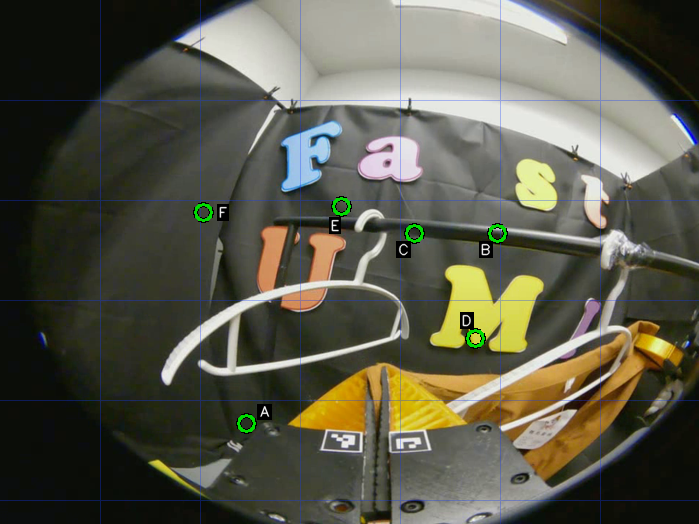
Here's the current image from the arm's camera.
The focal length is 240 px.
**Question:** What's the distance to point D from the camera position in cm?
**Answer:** 55.9

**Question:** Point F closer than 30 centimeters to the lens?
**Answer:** nope

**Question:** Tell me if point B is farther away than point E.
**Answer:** nope

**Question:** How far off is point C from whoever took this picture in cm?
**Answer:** 20.1

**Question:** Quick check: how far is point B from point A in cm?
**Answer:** 112.1

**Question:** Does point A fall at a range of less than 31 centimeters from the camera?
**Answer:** nope

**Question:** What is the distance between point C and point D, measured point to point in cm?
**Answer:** 53.6

